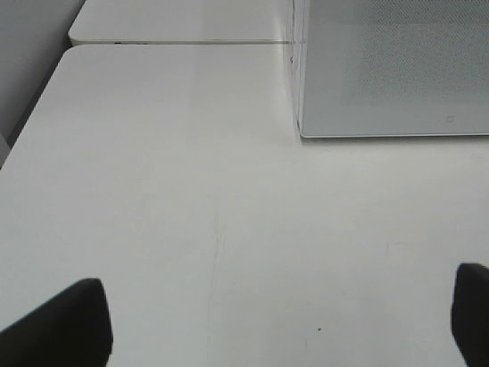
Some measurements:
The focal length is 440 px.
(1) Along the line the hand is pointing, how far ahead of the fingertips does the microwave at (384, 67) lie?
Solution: around 14.8 inches
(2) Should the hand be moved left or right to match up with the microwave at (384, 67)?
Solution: right
